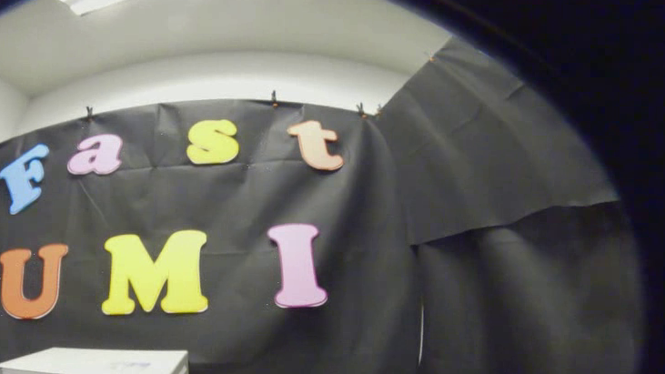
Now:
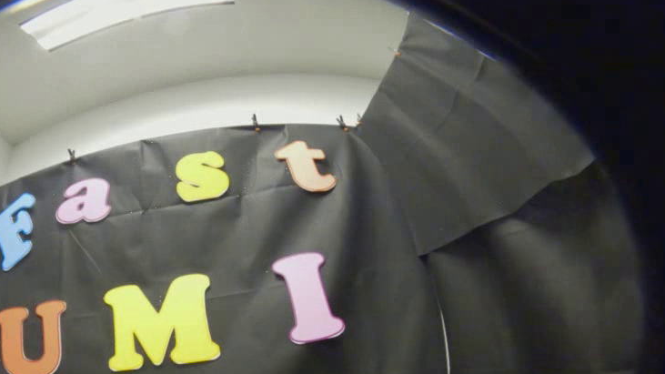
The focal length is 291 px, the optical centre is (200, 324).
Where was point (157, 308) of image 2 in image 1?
[154, 259]
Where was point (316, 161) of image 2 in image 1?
[327, 141]
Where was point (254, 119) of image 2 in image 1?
[273, 95]
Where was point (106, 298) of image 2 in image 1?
[107, 245]
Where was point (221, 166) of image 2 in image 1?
[233, 135]
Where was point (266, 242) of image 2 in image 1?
[265, 209]
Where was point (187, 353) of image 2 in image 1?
[177, 303]
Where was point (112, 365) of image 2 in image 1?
[105, 308]
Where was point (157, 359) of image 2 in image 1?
[148, 306]
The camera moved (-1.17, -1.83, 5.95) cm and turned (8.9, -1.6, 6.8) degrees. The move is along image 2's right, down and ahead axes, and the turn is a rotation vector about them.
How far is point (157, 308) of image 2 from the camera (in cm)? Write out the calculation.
Same point in image 1: (154, 259)
Lens distortion: too large to triangulate
Estimated depth: about 90.9 cm
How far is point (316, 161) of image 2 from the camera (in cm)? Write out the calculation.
Same point in image 1: (327, 141)
Lens distortion: too large to triangulate
Estimated depth: about 88.8 cm
